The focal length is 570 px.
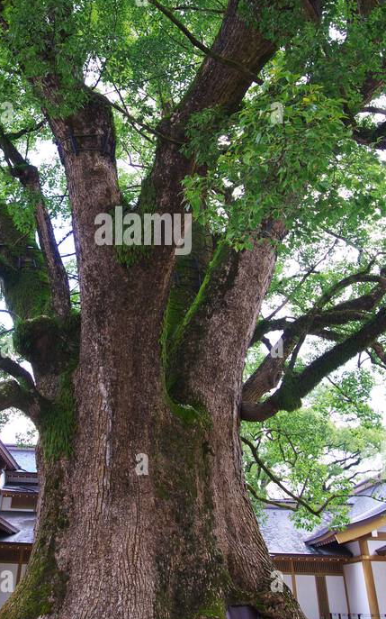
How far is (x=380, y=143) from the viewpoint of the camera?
6075mm

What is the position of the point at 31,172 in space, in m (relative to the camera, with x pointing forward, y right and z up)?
(6.68, -1.97, 1.67)

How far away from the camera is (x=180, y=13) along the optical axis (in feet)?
25.2

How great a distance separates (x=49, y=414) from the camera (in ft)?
19.7

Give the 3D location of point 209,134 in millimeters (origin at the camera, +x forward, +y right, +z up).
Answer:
(4721, 127, 1473)

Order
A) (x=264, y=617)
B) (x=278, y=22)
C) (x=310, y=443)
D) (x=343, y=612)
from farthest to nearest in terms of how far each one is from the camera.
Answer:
(x=343, y=612), (x=310, y=443), (x=264, y=617), (x=278, y=22)

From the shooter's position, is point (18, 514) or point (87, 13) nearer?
point (87, 13)

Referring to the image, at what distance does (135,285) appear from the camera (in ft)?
17.6

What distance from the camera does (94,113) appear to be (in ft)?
18.9

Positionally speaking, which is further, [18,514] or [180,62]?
[18,514]

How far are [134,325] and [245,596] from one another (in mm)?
2662

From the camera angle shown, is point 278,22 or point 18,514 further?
point 18,514

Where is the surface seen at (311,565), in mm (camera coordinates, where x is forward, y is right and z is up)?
(20397, 3940, -8599)

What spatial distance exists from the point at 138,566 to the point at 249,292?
3108mm

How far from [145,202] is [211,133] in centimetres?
96

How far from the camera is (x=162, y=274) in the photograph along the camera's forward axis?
538 cm

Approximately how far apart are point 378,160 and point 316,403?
10244mm

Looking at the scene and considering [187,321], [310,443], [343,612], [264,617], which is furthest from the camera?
[343,612]

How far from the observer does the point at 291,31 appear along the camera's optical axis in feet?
14.4

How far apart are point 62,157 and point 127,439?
9.79ft

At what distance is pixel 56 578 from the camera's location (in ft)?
17.2

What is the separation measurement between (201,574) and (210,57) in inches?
181

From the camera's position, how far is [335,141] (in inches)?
140
